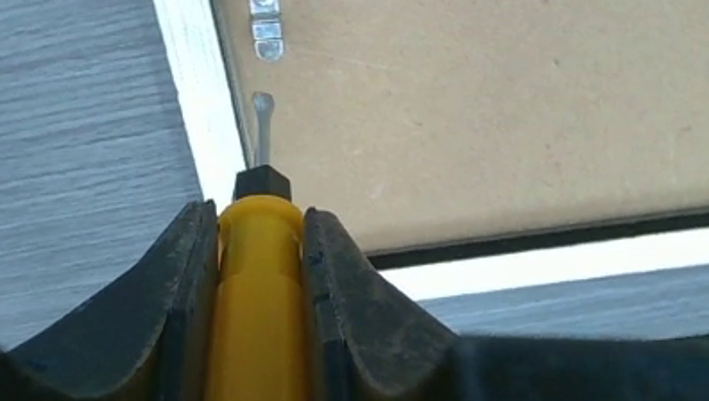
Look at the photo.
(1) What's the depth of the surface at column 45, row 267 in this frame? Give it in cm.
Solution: About 27.6 centimeters.
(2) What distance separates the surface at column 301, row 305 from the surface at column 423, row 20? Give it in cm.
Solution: 13.0 centimeters
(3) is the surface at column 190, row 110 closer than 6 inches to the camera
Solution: No
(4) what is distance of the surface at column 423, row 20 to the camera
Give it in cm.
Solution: I'd say 22.1 centimeters.
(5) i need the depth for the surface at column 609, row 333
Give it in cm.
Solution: Maybe 31.6 centimeters.
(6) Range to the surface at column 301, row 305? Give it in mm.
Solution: Estimated at 113 millimeters.
